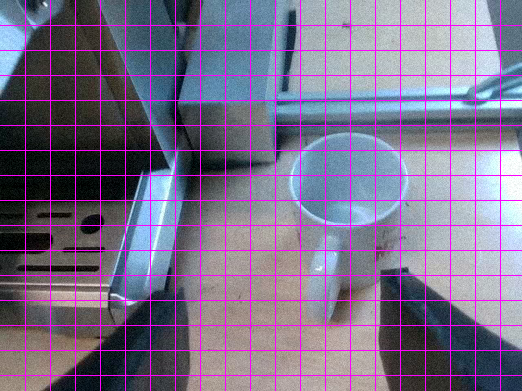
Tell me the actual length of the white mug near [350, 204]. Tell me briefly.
Roughly 12.1 cm.

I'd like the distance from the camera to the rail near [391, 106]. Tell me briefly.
Roughly 45.9 cm.

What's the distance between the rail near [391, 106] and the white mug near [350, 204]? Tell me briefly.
Close to 11.4 cm.

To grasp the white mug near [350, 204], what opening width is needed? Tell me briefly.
It measures about 7.4 cm.

